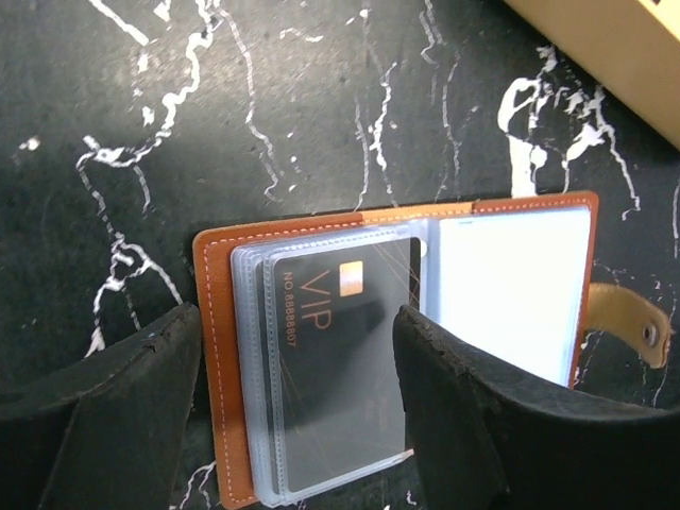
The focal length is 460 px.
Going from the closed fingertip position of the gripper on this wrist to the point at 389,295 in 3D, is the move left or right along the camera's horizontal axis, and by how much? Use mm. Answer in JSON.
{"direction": "right", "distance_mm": 32}

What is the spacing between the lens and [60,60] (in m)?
0.117

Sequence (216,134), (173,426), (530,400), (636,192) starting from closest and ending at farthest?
(530,400) < (173,426) < (216,134) < (636,192)

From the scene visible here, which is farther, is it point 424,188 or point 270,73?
point 424,188

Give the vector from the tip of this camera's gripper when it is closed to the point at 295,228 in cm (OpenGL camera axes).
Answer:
(0.0, 2.8, -0.4)

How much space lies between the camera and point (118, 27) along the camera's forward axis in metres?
0.121

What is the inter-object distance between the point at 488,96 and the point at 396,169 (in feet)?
0.145

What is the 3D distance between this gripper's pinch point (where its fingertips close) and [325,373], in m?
0.024

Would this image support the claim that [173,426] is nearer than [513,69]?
Yes

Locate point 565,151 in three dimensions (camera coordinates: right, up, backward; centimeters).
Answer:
(9.0, 4.1, -19.1)

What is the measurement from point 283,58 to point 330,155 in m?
0.033

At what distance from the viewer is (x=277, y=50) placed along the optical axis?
0.455ft

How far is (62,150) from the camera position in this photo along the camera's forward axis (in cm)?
12.2

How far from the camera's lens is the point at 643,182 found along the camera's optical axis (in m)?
0.211

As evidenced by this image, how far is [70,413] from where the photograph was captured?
0.063 meters

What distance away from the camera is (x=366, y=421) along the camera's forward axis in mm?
166

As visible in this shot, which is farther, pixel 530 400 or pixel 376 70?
pixel 376 70

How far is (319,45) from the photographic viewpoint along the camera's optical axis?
0.143m

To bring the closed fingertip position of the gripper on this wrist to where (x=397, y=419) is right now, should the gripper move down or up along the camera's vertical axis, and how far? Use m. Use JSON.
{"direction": "down", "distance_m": 0.042}

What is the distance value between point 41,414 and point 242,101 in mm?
106

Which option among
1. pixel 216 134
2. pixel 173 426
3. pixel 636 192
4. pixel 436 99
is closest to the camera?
pixel 173 426

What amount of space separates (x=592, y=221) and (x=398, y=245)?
98mm

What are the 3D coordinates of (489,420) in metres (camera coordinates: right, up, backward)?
(0.024, -0.026, -0.075)

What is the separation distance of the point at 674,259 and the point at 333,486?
7.60 inches

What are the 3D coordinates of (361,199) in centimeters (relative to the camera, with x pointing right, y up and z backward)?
(0.7, 1.9, -16.1)

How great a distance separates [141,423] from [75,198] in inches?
2.78

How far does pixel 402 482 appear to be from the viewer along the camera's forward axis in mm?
199
